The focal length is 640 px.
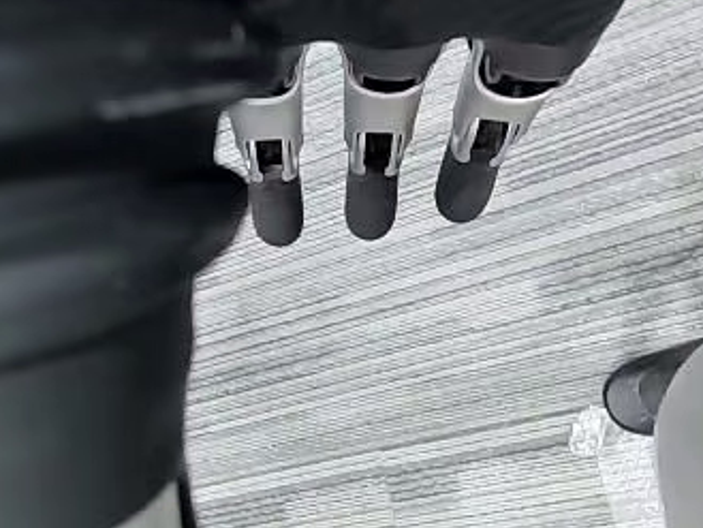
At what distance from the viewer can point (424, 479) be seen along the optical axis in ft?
1.93

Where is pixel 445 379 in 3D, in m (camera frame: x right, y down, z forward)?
(0.084, 0.106, 0.589)

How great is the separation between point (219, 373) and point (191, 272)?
63.6 cm

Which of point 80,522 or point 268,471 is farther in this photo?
point 268,471

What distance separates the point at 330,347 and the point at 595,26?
558 mm

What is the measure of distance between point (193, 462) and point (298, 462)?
12.3 cm

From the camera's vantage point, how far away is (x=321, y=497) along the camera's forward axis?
0.62 meters

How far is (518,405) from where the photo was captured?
565 mm

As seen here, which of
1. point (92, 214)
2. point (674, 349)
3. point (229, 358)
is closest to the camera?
point (92, 214)

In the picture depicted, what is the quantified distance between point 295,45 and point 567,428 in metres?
0.53

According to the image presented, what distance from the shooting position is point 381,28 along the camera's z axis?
7.7 cm

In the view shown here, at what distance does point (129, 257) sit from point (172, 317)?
0.038ft

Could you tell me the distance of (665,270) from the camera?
536 mm

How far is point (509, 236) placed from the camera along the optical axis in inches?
22.87

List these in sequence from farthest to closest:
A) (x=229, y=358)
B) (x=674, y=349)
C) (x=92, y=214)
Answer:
(x=229, y=358) → (x=674, y=349) → (x=92, y=214)

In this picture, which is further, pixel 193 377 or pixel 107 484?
pixel 193 377

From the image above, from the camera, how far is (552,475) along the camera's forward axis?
54.9 cm

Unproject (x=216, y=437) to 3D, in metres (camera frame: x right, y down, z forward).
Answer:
(-0.142, 0.182, 0.669)

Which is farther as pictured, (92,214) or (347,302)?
(347,302)

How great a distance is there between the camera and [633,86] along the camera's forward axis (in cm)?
55.8

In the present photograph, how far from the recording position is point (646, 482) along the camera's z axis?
524 millimetres

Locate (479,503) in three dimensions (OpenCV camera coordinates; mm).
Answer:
(111, 211, 568)
